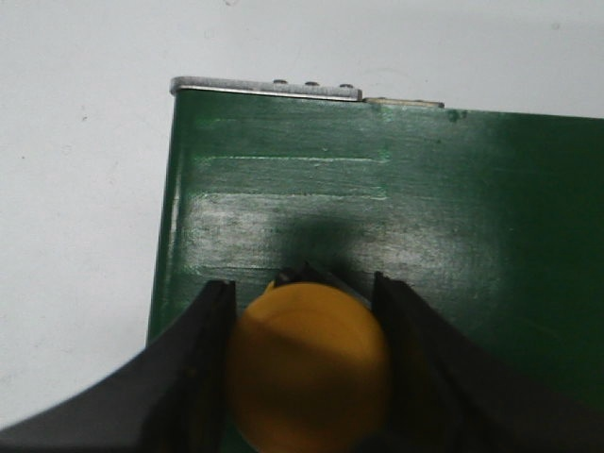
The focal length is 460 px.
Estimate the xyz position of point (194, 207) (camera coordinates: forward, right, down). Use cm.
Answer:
(18.8, -4.4, 0.1)

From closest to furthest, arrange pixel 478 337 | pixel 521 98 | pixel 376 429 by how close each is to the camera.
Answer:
pixel 376 429
pixel 478 337
pixel 521 98

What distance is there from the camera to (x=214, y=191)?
0.188 metres

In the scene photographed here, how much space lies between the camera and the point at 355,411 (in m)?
0.102

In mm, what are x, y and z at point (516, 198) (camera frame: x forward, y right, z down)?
(181, 83, -3)

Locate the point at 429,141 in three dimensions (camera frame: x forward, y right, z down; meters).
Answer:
(0.185, 0.051, -0.026)

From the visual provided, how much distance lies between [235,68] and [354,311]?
191 millimetres

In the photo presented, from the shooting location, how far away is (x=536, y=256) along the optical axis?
179 mm

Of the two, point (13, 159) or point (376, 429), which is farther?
point (13, 159)

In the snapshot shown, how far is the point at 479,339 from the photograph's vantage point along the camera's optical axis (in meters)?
0.177

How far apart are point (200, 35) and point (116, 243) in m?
0.127

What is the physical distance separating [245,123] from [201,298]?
0.097m

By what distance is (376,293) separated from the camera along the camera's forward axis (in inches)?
5.02

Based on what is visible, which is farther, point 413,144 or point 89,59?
point 89,59

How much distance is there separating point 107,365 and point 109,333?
17 mm

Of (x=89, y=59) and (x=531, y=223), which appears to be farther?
(x=89, y=59)

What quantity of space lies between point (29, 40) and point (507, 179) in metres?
0.269

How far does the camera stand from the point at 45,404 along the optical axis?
0.829 ft

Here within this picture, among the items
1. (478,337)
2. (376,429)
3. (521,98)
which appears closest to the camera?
(376,429)

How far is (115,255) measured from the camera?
0.258 m

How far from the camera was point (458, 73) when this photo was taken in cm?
25.6

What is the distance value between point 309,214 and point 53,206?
162mm

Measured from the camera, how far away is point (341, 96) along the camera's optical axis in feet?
0.612
